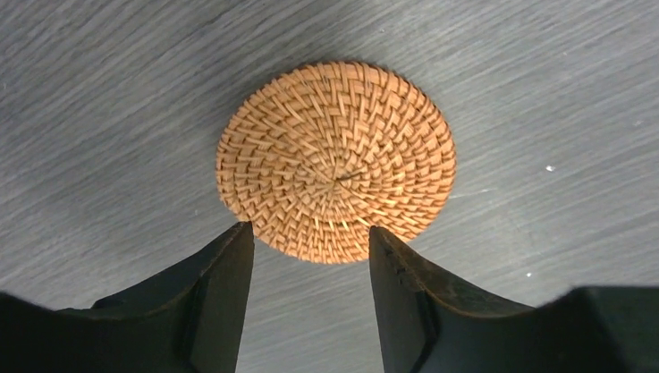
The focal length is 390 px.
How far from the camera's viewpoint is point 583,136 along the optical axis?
0.537 feet

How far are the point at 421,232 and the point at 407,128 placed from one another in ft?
0.19

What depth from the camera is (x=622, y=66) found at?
0.15 metres

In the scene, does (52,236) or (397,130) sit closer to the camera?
(397,130)

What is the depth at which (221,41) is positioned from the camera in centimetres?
13.1

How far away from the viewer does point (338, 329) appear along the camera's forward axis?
0.24m

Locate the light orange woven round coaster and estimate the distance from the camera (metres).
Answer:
(336, 162), 0.157 metres

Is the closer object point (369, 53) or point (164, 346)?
point (164, 346)

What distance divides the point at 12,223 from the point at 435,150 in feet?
0.64

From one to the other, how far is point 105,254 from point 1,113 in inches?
3.13

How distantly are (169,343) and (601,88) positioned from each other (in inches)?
6.70

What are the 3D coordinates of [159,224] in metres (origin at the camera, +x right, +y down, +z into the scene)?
(-0.080, 0.018, 0.179)

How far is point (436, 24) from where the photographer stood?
0.434 ft

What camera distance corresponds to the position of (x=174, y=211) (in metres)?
0.17

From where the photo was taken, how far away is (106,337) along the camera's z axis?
46mm

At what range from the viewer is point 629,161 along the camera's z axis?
0.17 m

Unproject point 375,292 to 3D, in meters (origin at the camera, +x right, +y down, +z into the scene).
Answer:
(0.015, 0.035, 0.127)

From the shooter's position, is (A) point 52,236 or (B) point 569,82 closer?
(B) point 569,82
